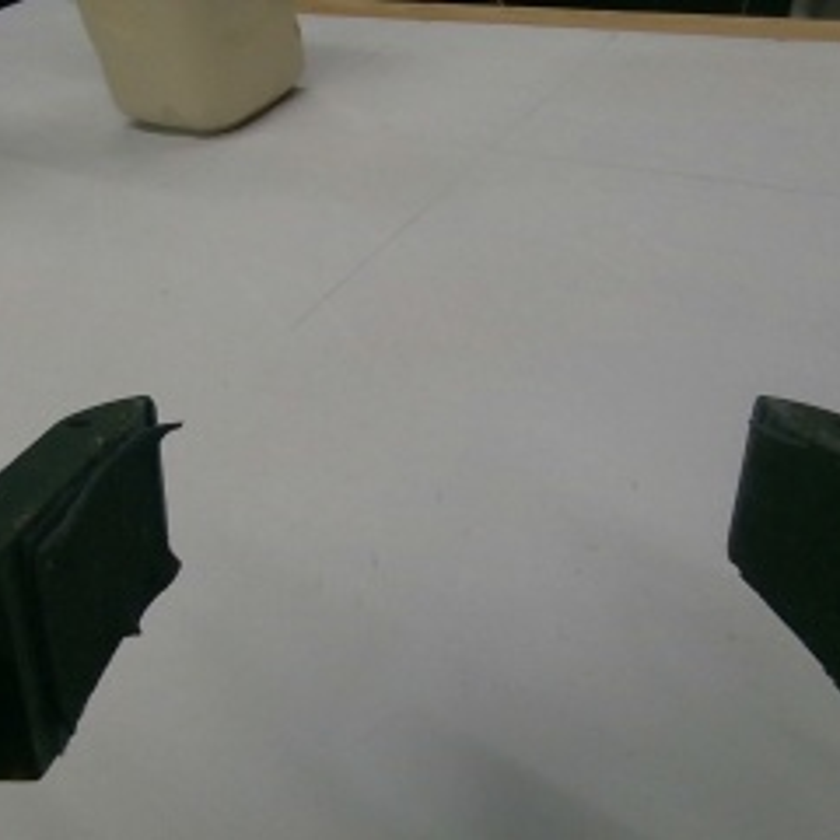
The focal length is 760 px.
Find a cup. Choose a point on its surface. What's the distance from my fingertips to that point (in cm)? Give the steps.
Where the fingertips would meet: at (446, 478), depth ≈ 11.2 cm
Cup: at (194, 57), depth ≈ 33.2 cm
Ahead = object depth - fingertip depth = 33.2 - 11.2 = 22.0 cm
Right of the fingertips ≈ -9.3 cm
Down from the fingertips ≈ -16.8 cm
Straight-line distance = √(ahead² + right² + down²) = √(22.0² + (-9.3)² + (-16.8)²) = 29.2 cm
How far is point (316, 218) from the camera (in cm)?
28.9
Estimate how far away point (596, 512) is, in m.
0.17
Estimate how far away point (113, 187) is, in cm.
33.4
